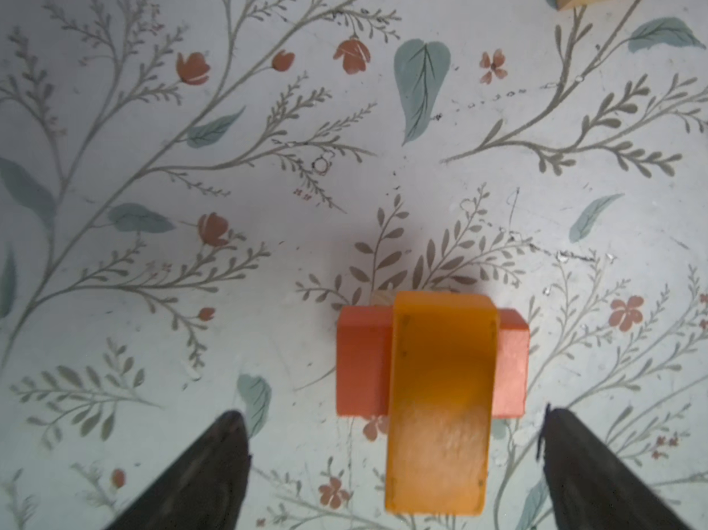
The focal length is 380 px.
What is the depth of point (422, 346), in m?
0.102
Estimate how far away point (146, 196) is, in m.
0.140
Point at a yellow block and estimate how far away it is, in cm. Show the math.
Pixel: (446, 326)
Opposite edges: (390, 401), (492, 406)
Apparent size = √((492 − 390)² + (406 − 401)²) = 102 px
Physical size ≈ 2.8 cm
Depth = focal length × physical size ÷ apparent size = 380 × 2.8 ÷ 102 = 10.4 cm
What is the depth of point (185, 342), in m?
0.148
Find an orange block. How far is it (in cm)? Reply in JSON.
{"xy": [362, 373], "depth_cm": 11.9}
